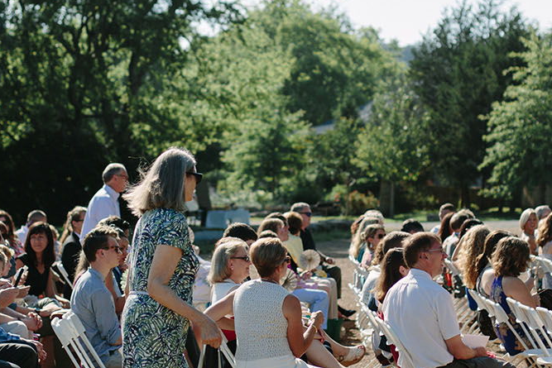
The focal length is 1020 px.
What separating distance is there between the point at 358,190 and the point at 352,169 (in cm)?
123

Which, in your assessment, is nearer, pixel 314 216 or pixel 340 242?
pixel 340 242

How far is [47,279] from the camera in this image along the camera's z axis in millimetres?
9843

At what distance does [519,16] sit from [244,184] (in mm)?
17442

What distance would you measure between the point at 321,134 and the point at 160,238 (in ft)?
140

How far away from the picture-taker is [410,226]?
12.8 m

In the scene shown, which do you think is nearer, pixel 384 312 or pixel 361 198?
pixel 384 312

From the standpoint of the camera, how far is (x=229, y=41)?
34.7m

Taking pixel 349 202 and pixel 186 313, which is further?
pixel 349 202

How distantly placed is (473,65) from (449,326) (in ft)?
136

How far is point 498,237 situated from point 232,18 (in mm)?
23945

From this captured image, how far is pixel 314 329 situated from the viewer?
653cm

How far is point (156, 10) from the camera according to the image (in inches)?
1186

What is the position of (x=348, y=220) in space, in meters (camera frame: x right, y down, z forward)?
(2.57, 1.29, 36.68)

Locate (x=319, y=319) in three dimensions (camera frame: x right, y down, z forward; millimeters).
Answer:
(328, 1020, 7748)

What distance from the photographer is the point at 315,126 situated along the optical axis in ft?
259

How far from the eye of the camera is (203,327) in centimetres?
459

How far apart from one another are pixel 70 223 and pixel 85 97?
766 inches

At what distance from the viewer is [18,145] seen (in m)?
28.6

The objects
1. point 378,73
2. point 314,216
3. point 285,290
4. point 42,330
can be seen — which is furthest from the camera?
point 378,73

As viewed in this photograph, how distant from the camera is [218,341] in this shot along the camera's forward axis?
184 inches

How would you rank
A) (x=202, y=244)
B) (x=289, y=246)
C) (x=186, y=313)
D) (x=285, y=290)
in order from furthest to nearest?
(x=202, y=244)
(x=289, y=246)
(x=285, y=290)
(x=186, y=313)

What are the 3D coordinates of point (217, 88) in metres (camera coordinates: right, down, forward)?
(-1.97, -3.19, 33.90)
